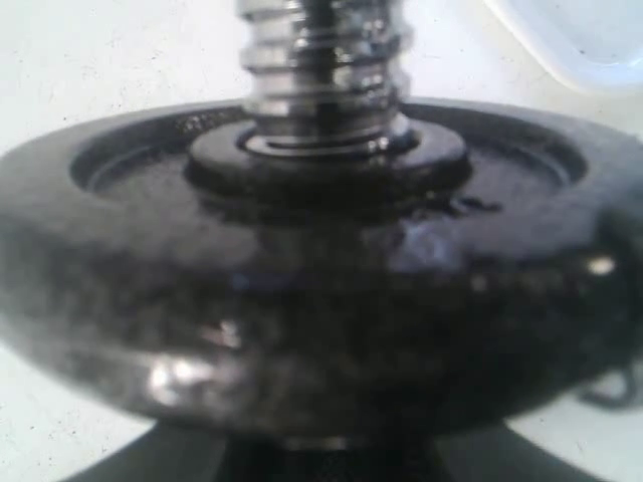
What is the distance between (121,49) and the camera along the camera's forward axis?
10.42 inches

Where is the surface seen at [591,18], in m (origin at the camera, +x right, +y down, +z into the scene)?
(0.119, -0.088, 0.218)

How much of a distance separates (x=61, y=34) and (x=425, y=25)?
7.77 inches

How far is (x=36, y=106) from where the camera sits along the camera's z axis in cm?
27.1

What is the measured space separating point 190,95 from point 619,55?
0.20 metres

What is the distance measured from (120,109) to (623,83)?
0.23 metres

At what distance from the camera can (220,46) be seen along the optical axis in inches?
10.00

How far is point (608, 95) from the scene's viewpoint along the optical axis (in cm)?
21.4

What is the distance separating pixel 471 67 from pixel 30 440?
0.876ft

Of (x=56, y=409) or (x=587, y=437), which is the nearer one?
(x=587, y=437)

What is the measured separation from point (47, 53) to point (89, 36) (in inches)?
1.07

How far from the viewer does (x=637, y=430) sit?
18.8 centimetres

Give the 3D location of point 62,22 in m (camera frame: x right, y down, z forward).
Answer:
(-0.143, -0.109, 0.279)

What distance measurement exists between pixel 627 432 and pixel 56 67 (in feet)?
1.04

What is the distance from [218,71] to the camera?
9.86 inches

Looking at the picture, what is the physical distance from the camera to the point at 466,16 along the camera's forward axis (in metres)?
0.23

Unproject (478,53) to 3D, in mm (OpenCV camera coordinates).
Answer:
(73, -76, 229)

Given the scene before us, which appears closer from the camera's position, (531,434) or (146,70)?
(531,434)

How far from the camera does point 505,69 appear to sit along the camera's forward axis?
0.23 m

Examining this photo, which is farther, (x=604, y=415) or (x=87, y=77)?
(x=87, y=77)

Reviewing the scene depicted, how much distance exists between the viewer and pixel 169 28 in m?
0.26
